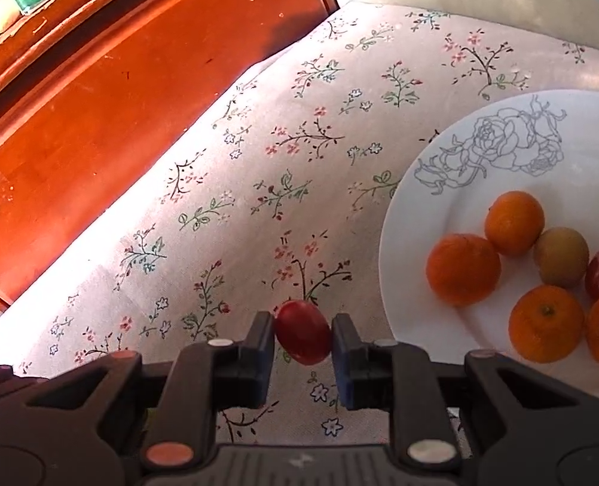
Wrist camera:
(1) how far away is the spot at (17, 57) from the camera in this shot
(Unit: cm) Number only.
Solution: 24.8
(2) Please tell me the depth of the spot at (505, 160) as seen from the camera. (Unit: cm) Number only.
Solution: 22.4
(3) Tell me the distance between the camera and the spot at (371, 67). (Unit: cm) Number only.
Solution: 32.6
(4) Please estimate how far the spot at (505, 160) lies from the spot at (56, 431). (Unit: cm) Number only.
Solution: 23.7
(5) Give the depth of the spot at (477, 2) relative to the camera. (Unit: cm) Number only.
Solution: 29.5
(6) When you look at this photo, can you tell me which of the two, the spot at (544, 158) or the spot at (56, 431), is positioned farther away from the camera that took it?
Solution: spot at (544, 158)
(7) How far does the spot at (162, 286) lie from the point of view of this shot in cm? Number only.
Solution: 27.9
